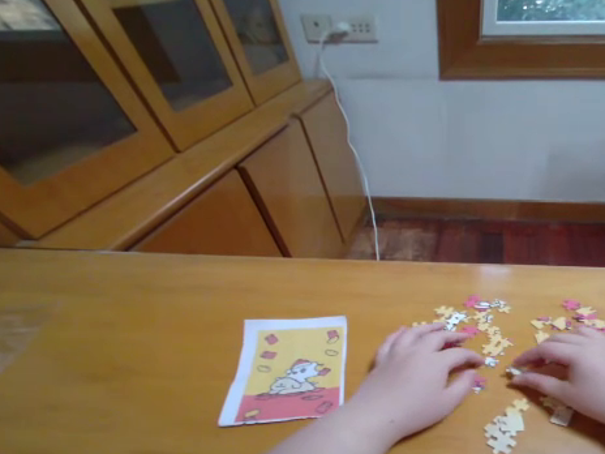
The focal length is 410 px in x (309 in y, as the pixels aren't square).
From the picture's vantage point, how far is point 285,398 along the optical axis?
38.1cm

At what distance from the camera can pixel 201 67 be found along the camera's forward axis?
1570 mm

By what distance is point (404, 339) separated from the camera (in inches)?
14.88

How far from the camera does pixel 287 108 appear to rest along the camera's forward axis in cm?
135.8

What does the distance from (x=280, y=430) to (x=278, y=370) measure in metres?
0.082

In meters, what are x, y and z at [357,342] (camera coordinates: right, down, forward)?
(0.053, 0.163, 0.425)

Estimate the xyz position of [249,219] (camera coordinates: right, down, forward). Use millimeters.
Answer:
(-112, -15, 1078)

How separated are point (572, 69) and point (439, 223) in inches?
35.53

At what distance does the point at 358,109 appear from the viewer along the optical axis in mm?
1716

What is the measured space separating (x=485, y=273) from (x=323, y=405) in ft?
0.940

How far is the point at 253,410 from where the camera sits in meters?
0.379

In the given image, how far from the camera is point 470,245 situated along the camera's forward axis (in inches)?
66.16

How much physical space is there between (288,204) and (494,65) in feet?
3.053

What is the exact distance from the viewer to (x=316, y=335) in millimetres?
449

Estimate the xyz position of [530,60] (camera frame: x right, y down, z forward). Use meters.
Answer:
(0.744, -0.742, 1.355)

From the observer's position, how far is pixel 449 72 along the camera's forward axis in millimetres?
1474
